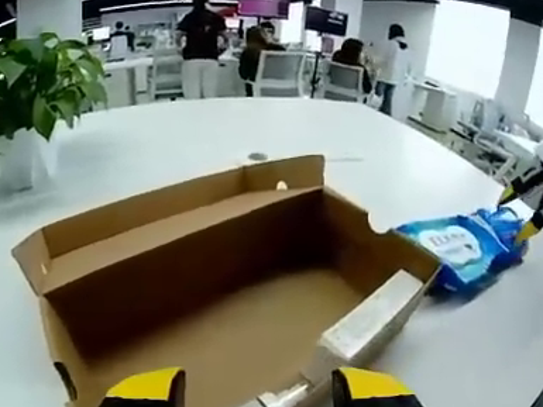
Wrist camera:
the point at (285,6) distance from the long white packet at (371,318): 368 centimetres
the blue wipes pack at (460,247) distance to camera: 34 centimetres
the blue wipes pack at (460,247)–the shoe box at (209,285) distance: 32 centimetres
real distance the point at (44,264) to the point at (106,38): 633 centimetres
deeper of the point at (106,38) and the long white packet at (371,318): the point at (106,38)
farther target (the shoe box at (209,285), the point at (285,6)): the point at (285,6)
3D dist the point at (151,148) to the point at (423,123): 461 centimetres
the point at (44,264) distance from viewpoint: 22 centimetres
